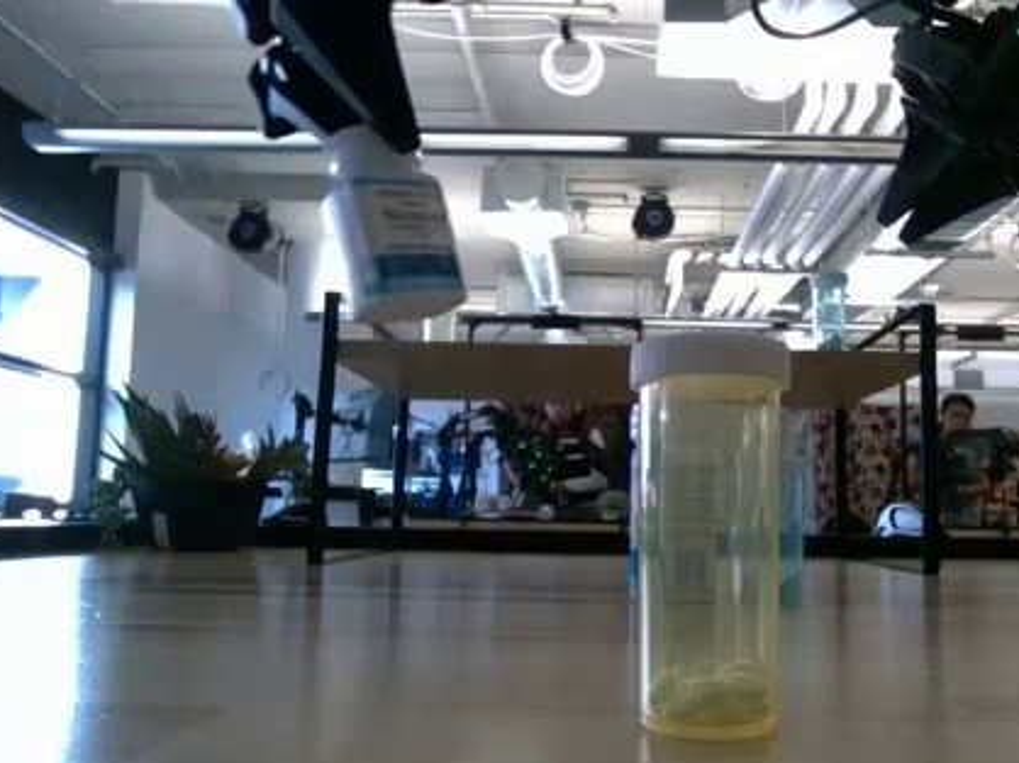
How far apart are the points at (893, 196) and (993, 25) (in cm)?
11.8
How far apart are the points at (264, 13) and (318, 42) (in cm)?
6.4
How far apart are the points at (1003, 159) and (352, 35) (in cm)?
44.5
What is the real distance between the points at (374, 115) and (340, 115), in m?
0.052
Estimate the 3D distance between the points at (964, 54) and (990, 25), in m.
0.092
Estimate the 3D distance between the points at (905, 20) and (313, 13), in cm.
39.5
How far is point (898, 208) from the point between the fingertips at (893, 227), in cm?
2.6
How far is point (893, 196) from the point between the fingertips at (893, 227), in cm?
2.9
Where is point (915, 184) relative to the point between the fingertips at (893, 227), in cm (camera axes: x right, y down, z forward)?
0.2, -2.0, -3.6
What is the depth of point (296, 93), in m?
0.382
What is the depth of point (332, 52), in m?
0.334
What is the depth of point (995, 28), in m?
0.515
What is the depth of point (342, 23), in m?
0.342
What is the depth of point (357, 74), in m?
0.341
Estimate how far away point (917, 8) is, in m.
0.529
